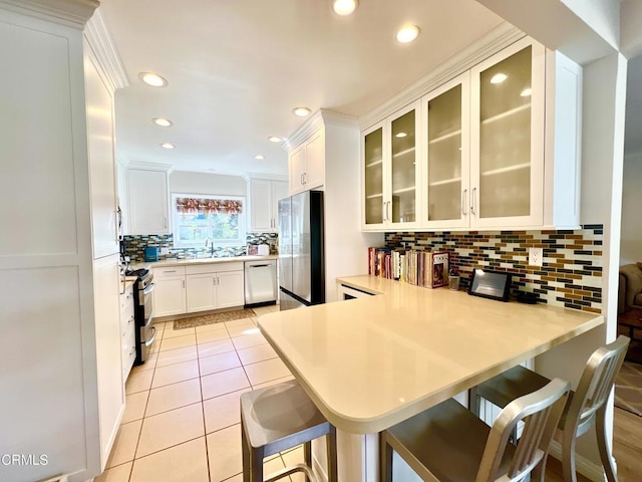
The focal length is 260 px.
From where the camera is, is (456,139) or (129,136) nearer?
(456,139)

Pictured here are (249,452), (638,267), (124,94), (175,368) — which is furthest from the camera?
(638,267)

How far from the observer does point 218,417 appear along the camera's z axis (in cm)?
188

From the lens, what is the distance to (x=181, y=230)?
456 centimetres

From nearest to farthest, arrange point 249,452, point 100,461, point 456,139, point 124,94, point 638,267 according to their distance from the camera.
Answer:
point 249,452, point 100,461, point 456,139, point 124,94, point 638,267

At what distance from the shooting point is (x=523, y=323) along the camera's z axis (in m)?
1.24

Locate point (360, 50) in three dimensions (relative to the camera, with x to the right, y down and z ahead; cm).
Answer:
(23, -112, 155)

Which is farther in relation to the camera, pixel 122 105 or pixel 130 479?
pixel 122 105

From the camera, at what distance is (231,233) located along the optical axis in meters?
4.96

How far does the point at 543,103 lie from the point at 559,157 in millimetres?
269

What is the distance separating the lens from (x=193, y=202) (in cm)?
461

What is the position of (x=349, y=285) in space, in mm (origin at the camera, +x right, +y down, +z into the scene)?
(252, 393, 2320)

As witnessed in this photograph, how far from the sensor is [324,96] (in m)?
2.09

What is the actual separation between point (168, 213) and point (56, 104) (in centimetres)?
326

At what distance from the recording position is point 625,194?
401 centimetres

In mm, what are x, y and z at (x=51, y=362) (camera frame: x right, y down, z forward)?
(-1213, 544, 1188)

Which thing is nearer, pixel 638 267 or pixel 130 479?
pixel 130 479

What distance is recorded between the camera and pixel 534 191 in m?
1.32

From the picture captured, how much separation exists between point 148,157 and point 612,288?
475 centimetres

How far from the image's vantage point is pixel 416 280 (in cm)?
213

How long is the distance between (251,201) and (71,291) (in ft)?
12.0

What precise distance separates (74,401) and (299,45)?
2.14 m

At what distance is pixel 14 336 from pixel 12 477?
2.01 ft
